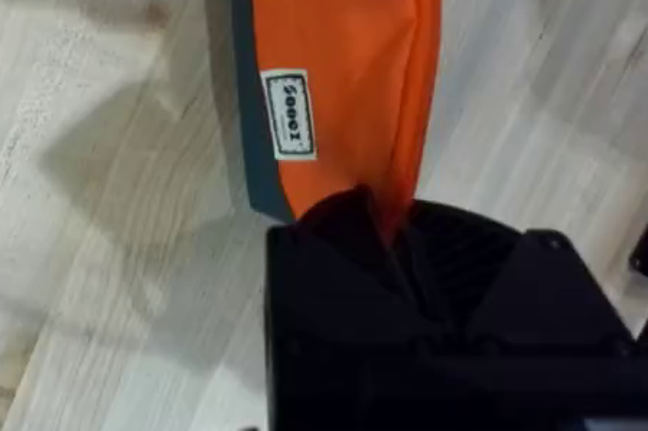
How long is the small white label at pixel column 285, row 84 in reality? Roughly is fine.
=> approx. 36 mm
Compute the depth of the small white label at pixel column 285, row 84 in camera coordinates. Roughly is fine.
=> approx. 211 mm
